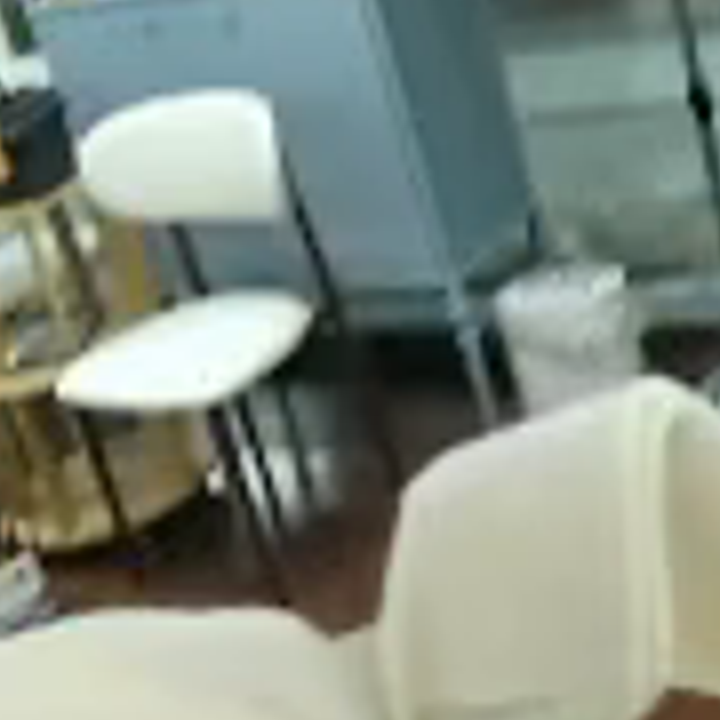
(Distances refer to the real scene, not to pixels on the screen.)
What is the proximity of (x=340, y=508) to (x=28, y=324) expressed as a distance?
62.6cm

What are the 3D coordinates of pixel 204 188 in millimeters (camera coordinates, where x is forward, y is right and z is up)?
(2775, -234, 258)

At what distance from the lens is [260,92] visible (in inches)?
118.69

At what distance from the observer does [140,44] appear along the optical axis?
3.103 meters

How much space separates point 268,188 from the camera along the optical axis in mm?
2712

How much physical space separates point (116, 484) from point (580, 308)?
0.844 metres

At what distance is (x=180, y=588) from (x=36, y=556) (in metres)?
0.382

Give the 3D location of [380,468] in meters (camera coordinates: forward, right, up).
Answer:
(3.130, 0.035, -0.185)

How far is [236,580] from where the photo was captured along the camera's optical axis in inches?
115.80

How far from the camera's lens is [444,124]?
2.996 metres

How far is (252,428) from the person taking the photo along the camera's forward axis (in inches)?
127.83

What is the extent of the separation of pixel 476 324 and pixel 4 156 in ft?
2.659

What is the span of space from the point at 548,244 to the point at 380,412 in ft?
1.409

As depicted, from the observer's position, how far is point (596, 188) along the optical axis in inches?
129.05

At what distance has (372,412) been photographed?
3276 mm

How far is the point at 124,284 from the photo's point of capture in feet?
10.401

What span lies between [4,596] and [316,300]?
75.1cm

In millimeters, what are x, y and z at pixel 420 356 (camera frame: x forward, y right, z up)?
(3302, 108, 7)
